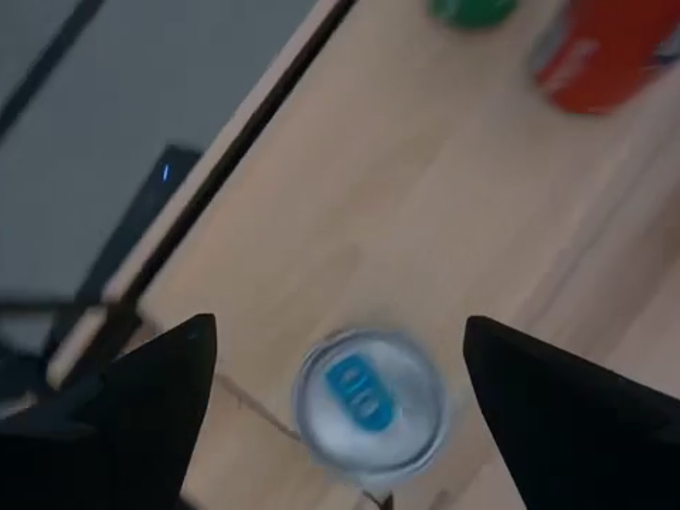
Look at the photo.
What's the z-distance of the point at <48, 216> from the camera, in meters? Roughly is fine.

1.18 metres

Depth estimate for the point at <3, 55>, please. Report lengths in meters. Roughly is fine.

1.24 metres

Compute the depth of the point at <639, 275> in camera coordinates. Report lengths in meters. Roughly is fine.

0.32 metres

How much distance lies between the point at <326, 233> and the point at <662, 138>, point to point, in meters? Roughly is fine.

0.24 metres

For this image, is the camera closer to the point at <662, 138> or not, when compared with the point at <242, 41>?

yes

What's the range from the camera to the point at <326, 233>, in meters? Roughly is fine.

0.29 metres

